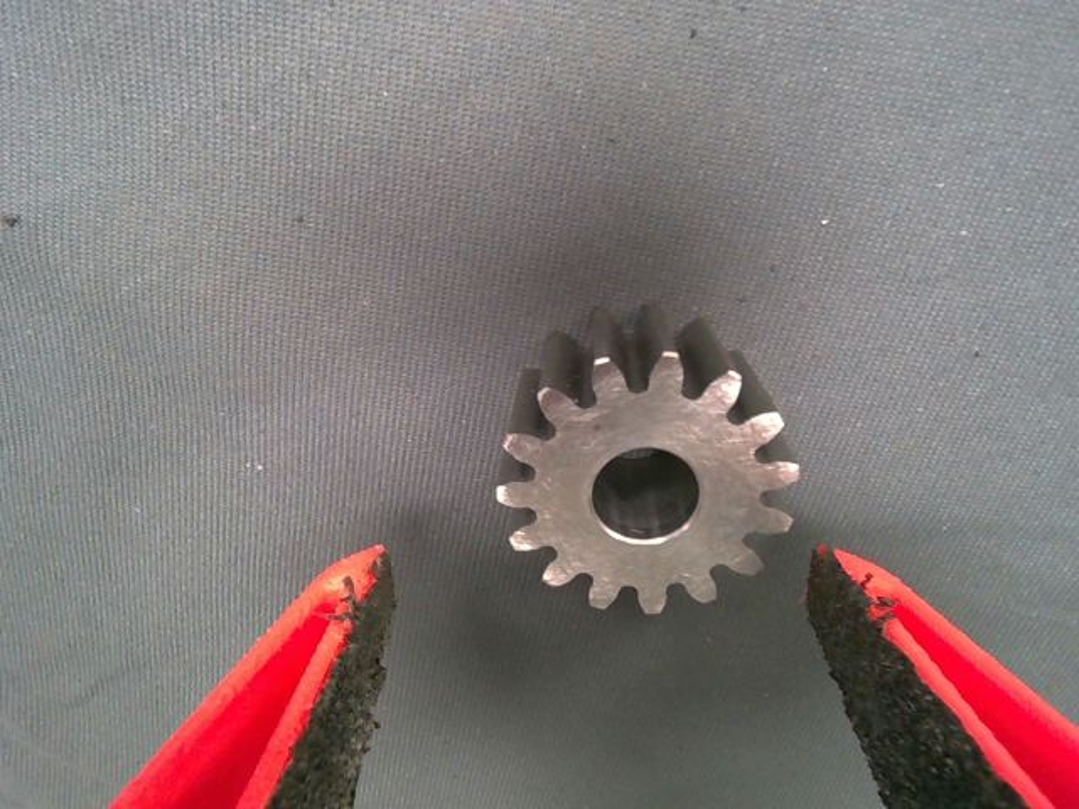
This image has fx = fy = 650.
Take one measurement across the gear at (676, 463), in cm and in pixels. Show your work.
Physical size ≈ 4.0 cm
Endpoints: (504, 440), (795, 480)
Size in the image = √((795 - 504)² + (480 - 440)²) = 294 px
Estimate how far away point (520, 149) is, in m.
0.096
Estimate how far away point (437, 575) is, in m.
0.130
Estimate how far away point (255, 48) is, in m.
0.093
